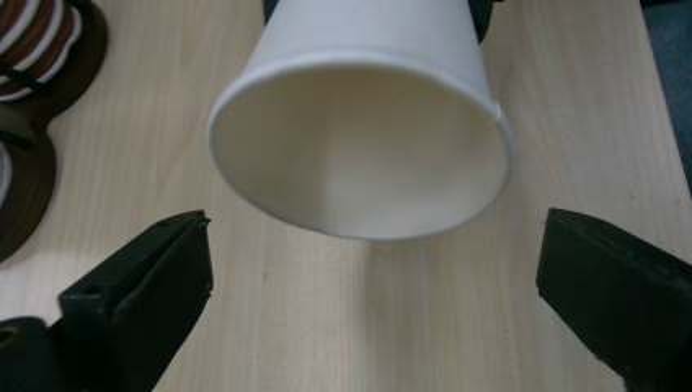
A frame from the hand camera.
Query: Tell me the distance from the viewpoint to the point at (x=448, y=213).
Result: The distance between the lens and the point at (x=448, y=213) is 9.6 centimeters.
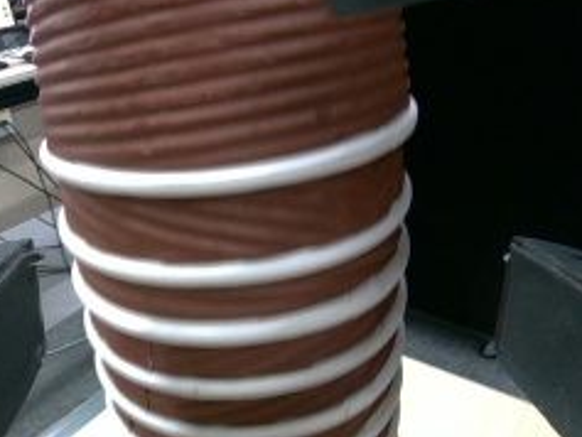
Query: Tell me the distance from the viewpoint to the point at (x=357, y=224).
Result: The distance between the lens and the point at (x=357, y=224) is 10.5 centimeters.
